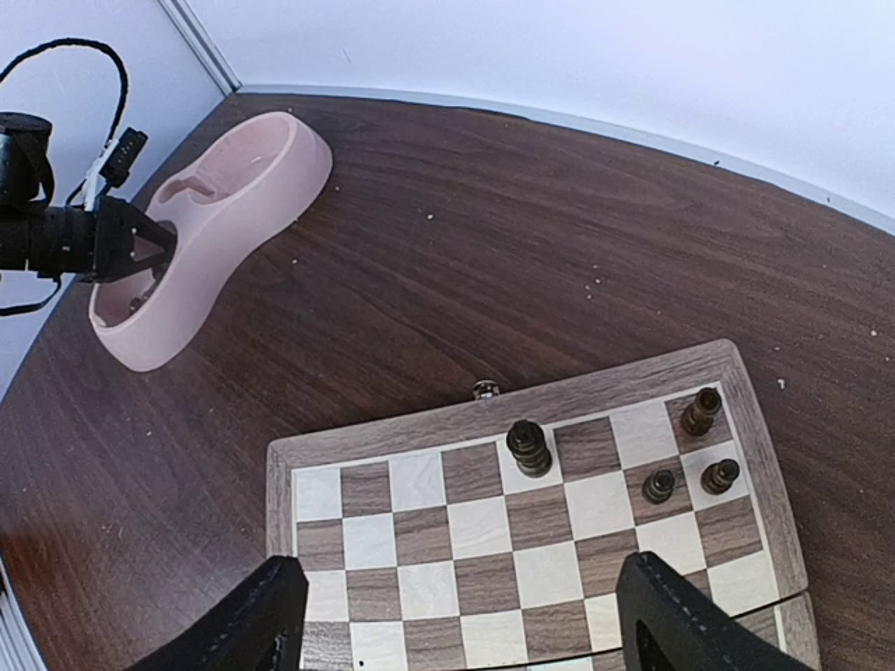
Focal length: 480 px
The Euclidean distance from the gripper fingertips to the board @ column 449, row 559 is 14.3 cm.
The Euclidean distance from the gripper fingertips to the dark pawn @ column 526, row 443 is 10.3 cm.
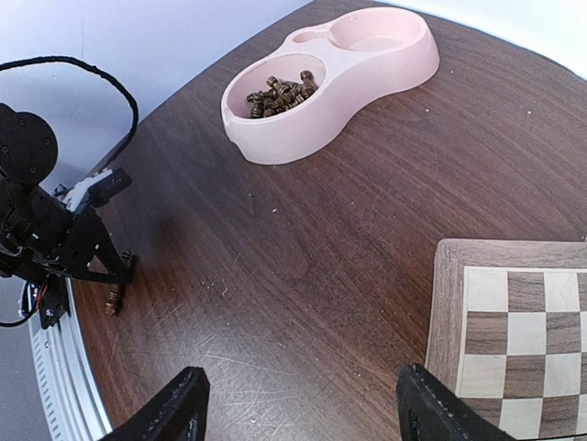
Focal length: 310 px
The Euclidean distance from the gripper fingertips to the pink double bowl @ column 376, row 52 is 33.3 cm.
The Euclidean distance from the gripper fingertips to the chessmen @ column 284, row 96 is 33.8 cm.
